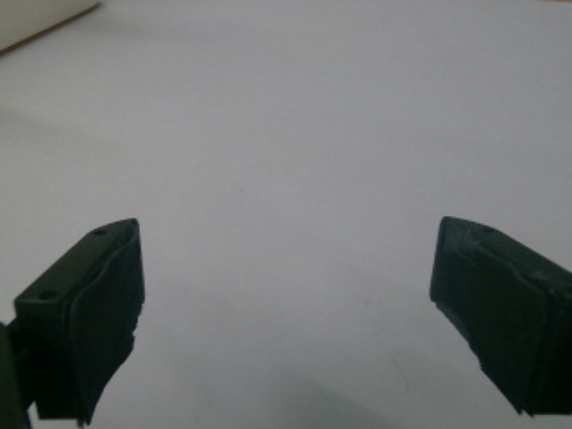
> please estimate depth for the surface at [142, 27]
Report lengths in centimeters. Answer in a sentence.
The surface at [142, 27] lies at roughly 34.7 cm from the camera.
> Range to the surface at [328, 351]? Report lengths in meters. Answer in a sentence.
The surface at [328, 351] has a depth from the camera of 0.139 m.
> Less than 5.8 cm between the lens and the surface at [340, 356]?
No
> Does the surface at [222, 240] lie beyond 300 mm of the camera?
No
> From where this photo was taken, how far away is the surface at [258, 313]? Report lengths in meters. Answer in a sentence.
The distance between the lens and the surface at [258, 313] is 0.149 m.
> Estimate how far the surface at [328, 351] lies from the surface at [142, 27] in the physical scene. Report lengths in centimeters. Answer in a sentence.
As the crow flies, the surface at [142, 27] to the surface at [328, 351] is 33.8 cm.
